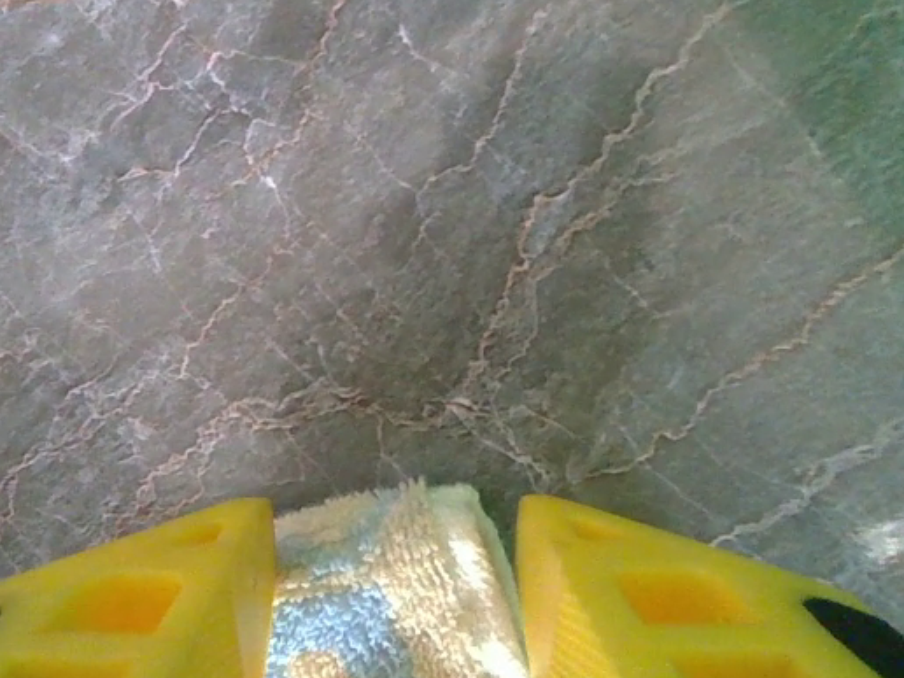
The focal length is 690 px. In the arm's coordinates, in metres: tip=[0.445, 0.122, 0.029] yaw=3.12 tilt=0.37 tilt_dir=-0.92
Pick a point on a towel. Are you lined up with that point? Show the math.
Towel: pixel (395, 601)
Going straight down, the gripper lands at: (407, 501)
Offset right in the picture ≈ -0.002 m
Offset up in the picture ≈ -0.015 m
Picture right, in the arm's axes = (cos(yaw), sin(yaw)) = (cos(3.12), sin(3.12)) = (-1.000, 0.022)
Picture up, in the arm's axes = (-sin(yaw), cos(yaw)) = (-0.022, -1.000)
Move = offset right * picture right + offset up * picture up = -0.002 * (-1.000, 0.022) + (-0.015) * (-0.022, -1.000) = (0.002, 0.015) m
Target = tip + move = (0.445, 0.122) + (0.002, 0.015) = (0.447, 0.137) m
Length of the move = sqrt(0.002^2 + 0.015^2) = 0.015 m
Lined up (within 0.02 m)? 0.015 < 0.02, so yes
